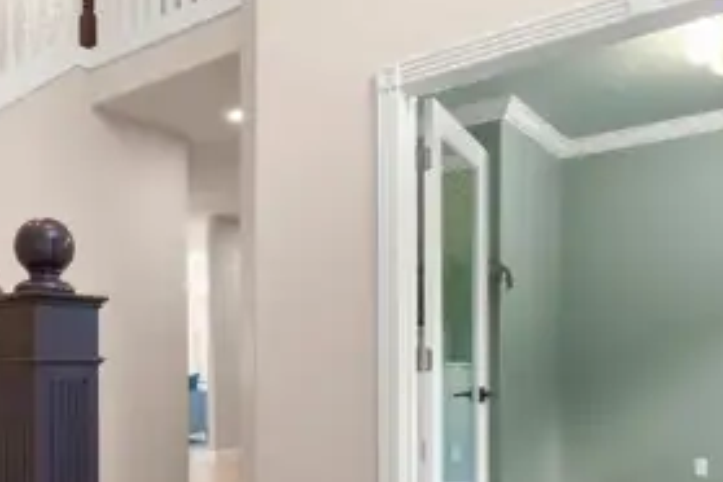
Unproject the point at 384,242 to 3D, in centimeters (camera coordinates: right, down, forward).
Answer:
(7, 1, 287)

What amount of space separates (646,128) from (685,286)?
1085mm

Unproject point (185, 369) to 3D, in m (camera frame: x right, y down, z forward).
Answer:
(-1.16, 0.84, 5.22)

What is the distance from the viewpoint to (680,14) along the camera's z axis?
8.13 ft

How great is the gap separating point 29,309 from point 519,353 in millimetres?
4205

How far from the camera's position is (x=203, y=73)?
4.42 m

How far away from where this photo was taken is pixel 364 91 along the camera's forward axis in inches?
118

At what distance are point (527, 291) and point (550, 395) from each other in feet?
2.67

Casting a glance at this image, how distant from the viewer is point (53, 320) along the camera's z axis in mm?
1728

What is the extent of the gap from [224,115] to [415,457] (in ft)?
9.61

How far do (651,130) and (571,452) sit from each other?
2.24 metres

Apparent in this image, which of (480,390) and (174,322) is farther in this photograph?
(174,322)

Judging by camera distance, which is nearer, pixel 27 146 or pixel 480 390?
pixel 480 390

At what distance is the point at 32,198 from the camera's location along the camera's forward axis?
4.37 m

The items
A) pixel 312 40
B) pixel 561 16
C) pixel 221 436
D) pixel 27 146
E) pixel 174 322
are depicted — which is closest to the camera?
pixel 561 16

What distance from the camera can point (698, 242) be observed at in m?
5.69

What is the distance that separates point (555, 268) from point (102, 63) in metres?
3.44

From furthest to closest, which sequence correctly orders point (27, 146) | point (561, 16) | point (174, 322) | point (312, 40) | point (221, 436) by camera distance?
point (221, 436)
point (174, 322)
point (27, 146)
point (312, 40)
point (561, 16)

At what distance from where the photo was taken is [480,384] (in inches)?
141

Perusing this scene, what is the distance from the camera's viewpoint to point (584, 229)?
6.14 m

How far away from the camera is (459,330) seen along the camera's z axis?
3488 millimetres

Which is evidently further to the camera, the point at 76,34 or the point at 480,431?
the point at 76,34

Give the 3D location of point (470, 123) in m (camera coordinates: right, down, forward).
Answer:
(0.65, -0.72, 5.43)
